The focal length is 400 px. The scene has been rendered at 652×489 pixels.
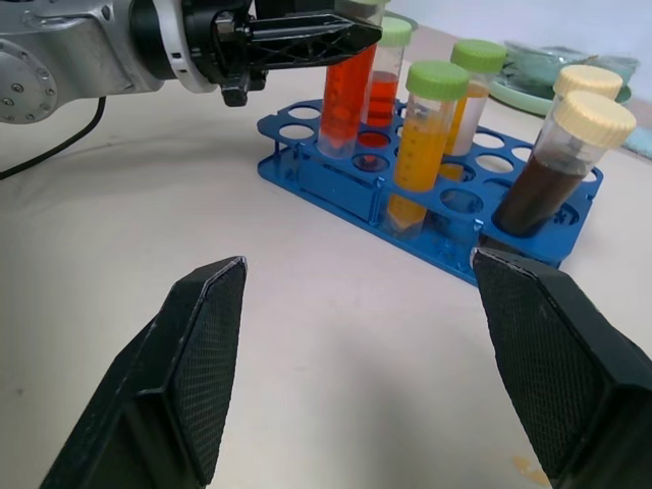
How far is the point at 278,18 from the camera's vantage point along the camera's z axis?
9.01 inches

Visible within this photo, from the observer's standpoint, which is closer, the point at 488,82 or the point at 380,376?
the point at 380,376

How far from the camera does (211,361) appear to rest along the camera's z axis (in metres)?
0.074

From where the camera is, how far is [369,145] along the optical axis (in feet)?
1.062

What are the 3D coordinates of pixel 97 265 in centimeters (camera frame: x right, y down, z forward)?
(-14.3, 1.4, 25.8)

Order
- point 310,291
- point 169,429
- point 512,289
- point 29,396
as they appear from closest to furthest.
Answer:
point 169,429, point 512,289, point 29,396, point 310,291

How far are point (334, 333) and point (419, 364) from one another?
4.9 cm

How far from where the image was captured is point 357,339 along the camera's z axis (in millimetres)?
229

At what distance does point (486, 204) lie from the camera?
26.2 cm

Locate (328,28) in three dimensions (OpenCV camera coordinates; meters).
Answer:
(0.004, -0.118, 0.221)

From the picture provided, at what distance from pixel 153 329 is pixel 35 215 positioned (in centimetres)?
28.6

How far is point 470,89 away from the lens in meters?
0.273

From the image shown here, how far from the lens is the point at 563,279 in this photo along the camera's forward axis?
7.5 centimetres

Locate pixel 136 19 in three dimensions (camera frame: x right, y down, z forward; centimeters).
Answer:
(-10.5, -12.7, 22.9)

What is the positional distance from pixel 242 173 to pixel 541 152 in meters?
0.229

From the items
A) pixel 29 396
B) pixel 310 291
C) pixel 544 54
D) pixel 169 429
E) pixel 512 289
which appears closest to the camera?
pixel 169 429

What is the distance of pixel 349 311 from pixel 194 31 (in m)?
0.184

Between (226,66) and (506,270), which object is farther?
(226,66)

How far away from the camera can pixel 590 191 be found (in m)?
0.287

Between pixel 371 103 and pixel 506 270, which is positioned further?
pixel 371 103

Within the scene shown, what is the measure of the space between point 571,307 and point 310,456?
149 mm

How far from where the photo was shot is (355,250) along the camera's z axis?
288 millimetres

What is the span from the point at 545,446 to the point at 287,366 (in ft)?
0.515
